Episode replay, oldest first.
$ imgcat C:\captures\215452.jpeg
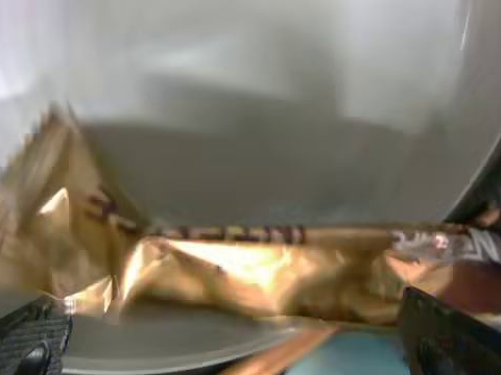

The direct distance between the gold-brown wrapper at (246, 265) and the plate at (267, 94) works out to 5.0 cm.
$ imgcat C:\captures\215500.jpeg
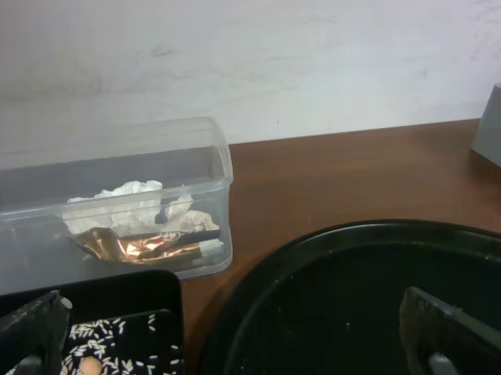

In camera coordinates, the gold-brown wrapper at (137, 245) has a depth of 31.7 cm.
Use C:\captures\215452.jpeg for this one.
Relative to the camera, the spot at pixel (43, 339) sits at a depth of 8.1 cm.
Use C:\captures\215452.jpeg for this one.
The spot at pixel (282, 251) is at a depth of 9.7 cm.
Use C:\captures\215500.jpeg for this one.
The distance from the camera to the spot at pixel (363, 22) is 55.7 cm.
